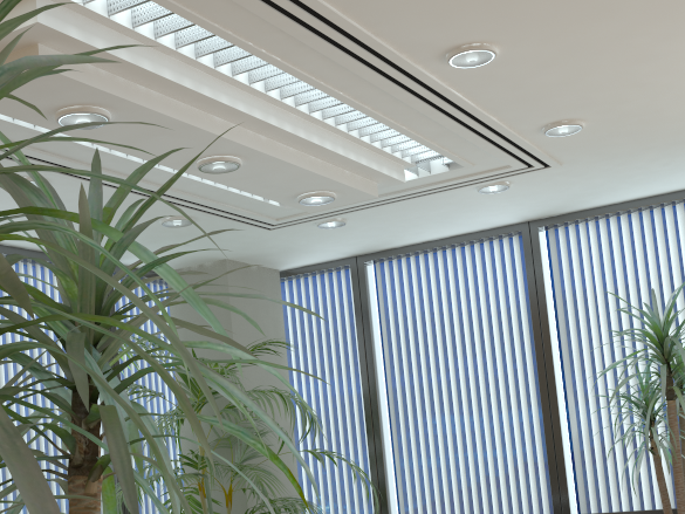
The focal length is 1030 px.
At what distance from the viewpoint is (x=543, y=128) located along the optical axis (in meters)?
5.71

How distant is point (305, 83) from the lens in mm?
4855

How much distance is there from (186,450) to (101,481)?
7.23m

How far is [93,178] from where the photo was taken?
3.95 ft

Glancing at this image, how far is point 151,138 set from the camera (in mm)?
4680

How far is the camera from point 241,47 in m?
4.24

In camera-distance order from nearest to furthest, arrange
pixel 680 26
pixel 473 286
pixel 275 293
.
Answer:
pixel 680 26, pixel 473 286, pixel 275 293

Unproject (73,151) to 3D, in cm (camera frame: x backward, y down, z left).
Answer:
(-534, -53, 137)

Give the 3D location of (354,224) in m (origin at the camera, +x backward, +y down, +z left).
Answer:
(-7.55, -0.23, -0.09)

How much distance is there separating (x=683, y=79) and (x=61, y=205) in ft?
14.3

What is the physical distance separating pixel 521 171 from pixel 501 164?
8.3 inches

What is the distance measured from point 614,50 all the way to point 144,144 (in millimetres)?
2139

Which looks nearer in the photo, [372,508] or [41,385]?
[41,385]

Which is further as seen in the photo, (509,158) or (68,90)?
(509,158)

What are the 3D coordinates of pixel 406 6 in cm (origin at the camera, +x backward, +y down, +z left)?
(-404, -94, -25)

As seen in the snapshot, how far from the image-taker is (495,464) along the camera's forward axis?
26.4 feet

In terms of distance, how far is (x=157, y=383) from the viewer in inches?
336

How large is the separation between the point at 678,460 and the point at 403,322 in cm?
273

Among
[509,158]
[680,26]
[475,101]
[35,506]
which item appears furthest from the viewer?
[509,158]

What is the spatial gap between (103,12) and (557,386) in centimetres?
501

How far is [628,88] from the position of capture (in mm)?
5202

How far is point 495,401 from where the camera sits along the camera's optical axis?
805 centimetres

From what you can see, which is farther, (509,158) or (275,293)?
(275,293)
